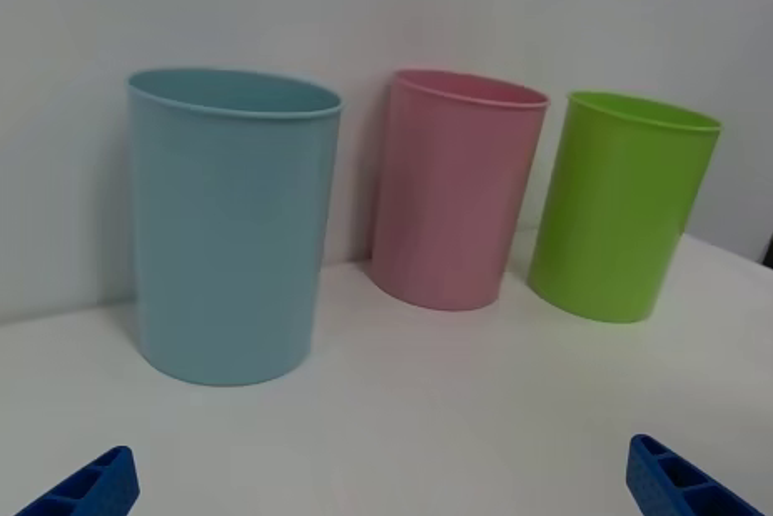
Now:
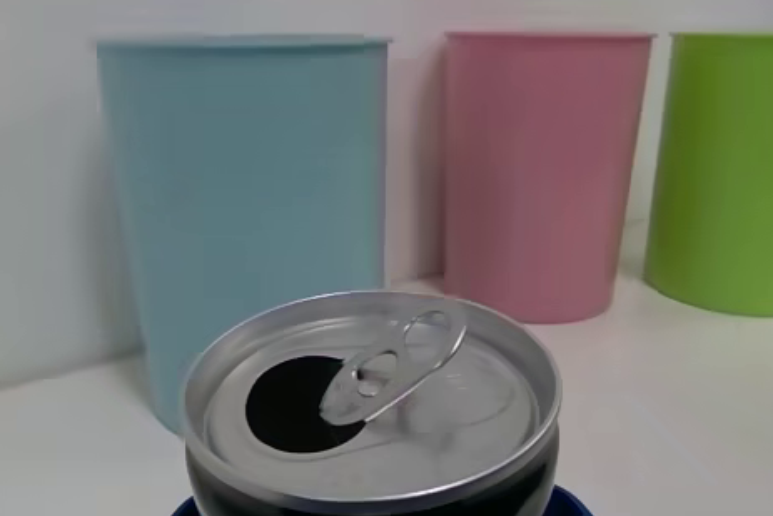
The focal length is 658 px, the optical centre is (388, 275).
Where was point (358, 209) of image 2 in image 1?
[307, 225]
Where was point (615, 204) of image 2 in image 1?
[505, 225]
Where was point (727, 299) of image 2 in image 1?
[582, 306]
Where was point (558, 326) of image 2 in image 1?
[452, 313]
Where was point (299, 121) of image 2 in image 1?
[273, 166]
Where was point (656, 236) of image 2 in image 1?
[540, 249]
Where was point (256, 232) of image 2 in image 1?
[234, 237]
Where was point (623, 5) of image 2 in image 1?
[544, 55]
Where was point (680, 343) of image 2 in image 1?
[538, 336]
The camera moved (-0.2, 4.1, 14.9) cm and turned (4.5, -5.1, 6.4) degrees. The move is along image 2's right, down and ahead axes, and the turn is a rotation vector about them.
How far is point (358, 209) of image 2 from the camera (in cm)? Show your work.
Same point in image 1: (307, 225)
Lens distortion: small
Corrected for the turn = (307, 225) rotated by (-4.5, 5.1, -6.4) degrees = (364, 283)
Parallax in y = 283 - 209 = 74 px
Pixels from centre = 283 - 275 = 8 px
Depth = (focal length * move down - pixels from centre * move ahead) / parallax = (658 * 4.1 - 8 * 14.9) / 74 = (2697.8 - 119.2) / 74 = 2578.6 / 74 = 34.8 cm
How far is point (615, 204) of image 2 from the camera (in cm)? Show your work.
Same point in image 1: (505, 225)
Lens distortion: small
Corrected for the turn = (505, 225) rotated by (-4.5, 5.1, -6.4) degrees = (562, 260)
Parallax in y = 260 - 204 = 56 px
Pixels from centre = 260 - 275 = -15 px
Depth = (focal length * move down - pixels from centre * move ahead) / parallax = (658 * 4.1 - (-15) * 14.9) / 56 = (2697.8 - (-223.5)) / 56 = 2921.3 / 56 = 52.2 cm
